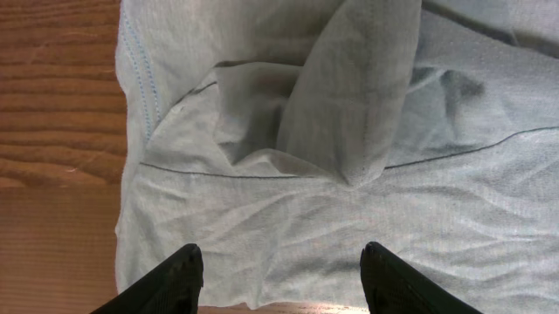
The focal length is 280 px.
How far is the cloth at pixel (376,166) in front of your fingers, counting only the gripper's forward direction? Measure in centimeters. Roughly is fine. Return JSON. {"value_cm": 6}
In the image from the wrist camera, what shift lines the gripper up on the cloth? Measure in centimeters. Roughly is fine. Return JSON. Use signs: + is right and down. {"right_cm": 5, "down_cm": 0}
